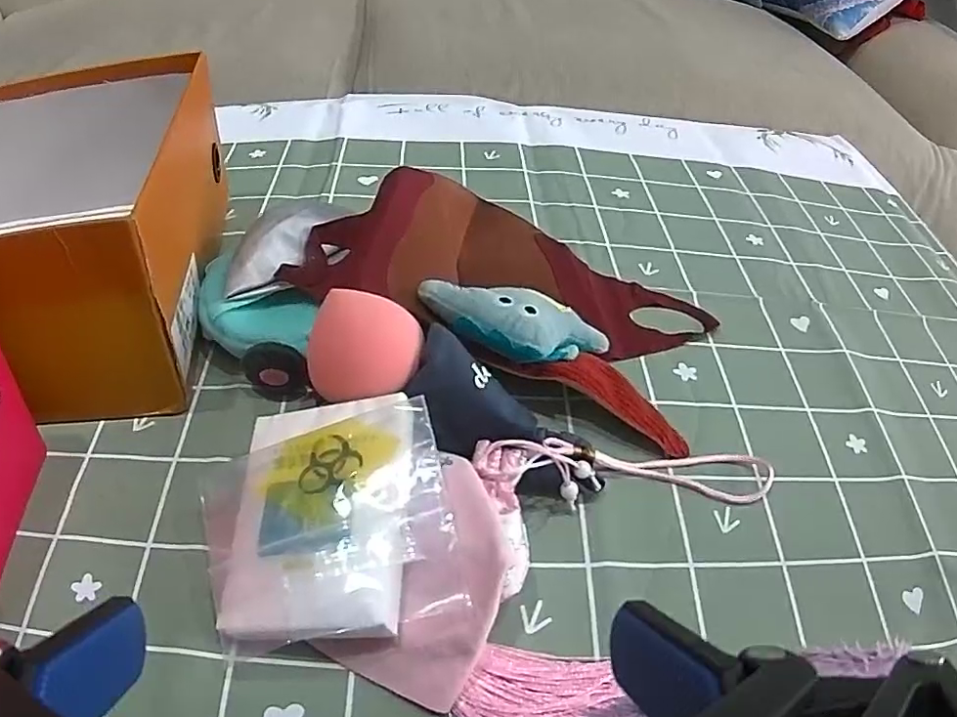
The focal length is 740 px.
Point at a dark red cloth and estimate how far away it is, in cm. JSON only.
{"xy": [490, 232], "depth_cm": 41.1}
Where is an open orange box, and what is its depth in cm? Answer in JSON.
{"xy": [79, 283], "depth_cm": 28.7}
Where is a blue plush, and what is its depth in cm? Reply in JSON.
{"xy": [513, 313], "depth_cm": 32.1}
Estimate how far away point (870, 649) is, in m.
0.248
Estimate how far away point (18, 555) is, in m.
0.296
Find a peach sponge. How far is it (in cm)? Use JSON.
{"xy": [363, 347], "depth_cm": 30.4}
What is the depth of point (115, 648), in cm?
12.1
